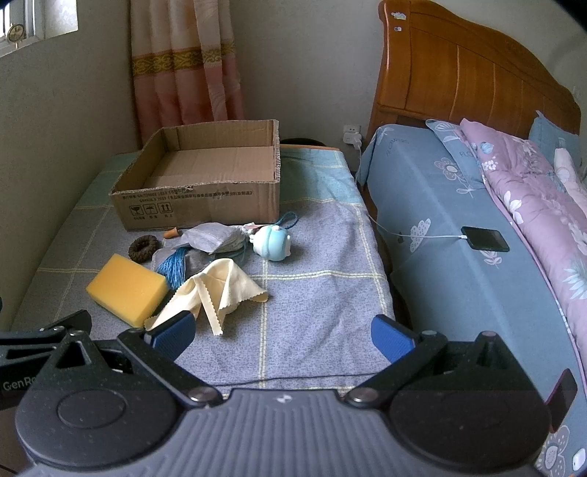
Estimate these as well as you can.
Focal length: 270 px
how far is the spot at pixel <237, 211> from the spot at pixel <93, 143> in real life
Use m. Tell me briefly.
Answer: The distance from the spot at pixel <93, 143> to the spot at pixel <237, 211> is 0.490 m.
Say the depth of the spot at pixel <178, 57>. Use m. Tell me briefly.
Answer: The estimated depth of the spot at pixel <178, 57> from the camera is 0.641 m.
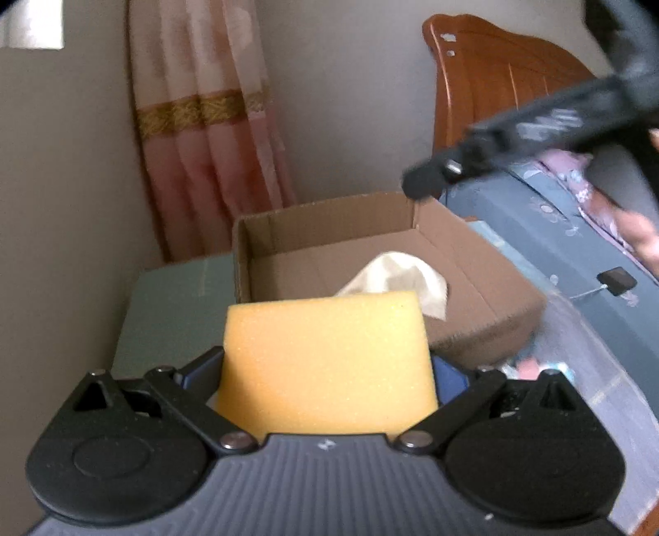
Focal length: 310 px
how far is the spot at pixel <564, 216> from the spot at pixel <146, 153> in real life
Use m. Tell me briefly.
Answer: The distance from the spot at pixel <146, 153> to the spot at pixel <564, 216> is 1.188 m.
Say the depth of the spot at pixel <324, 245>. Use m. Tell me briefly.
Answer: The estimated depth of the spot at pixel <324, 245> from the camera is 0.427 m.
